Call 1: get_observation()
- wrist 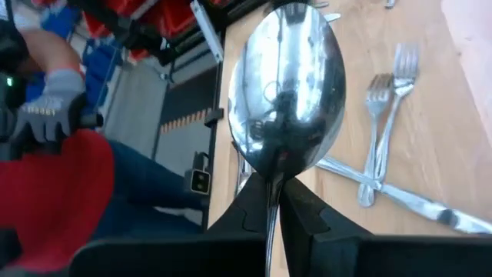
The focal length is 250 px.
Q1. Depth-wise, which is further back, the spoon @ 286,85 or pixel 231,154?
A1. Pixel 231,154

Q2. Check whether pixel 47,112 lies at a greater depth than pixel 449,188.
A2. Yes

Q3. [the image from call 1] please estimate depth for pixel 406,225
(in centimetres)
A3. 28.3 centimeters

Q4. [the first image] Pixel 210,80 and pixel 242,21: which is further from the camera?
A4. Pixel 210,80

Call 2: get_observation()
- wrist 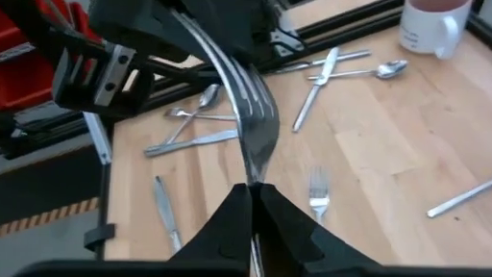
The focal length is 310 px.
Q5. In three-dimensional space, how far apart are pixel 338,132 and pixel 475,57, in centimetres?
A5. 27.3 centimeters

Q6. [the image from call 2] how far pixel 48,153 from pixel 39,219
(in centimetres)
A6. 50.8 centimeters

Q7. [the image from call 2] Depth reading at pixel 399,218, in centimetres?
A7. 42.7 centimeters

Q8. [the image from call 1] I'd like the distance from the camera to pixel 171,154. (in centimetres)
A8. 211.4 centimeters

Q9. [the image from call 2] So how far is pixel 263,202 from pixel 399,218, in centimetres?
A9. 40.3 centimeters

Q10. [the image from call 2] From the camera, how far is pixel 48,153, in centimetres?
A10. 198.9 centimeters

